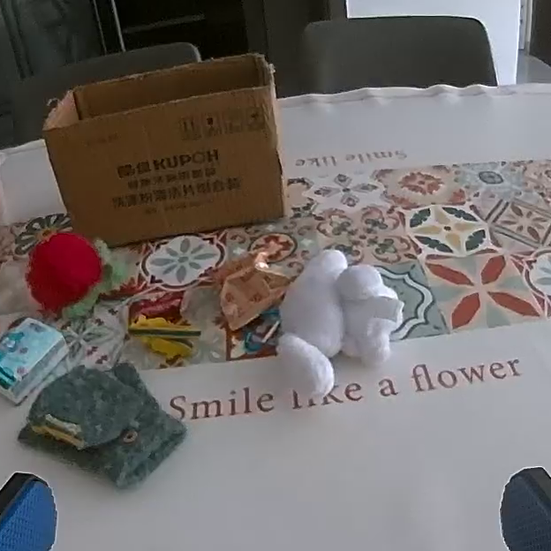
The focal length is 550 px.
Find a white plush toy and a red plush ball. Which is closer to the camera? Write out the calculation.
White plush toy: at (335, 310), depth ≈ 40.0 cm
Red plush ball: at (65, 266), depth ≈ 46.9 cm
Compare the depths: 40.0 < 46.9
Answer: white plush toy
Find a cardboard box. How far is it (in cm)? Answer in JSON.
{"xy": [169, 150], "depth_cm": 50.4}
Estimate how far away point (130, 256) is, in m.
0.56
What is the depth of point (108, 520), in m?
0.34
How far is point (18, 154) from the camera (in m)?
0.84
